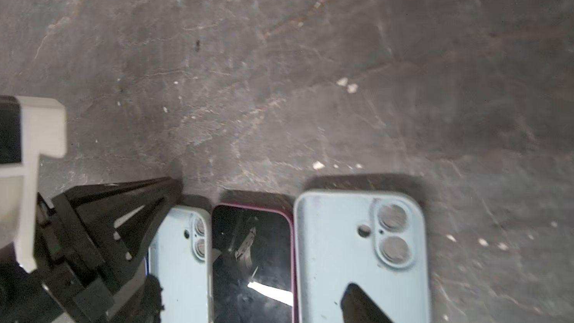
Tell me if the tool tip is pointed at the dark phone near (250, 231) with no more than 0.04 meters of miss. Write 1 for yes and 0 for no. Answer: 0
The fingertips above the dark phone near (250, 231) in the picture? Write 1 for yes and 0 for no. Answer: 0
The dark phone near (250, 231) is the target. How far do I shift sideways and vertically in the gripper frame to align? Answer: 0.001 meters to the right, then 0.054 meters down
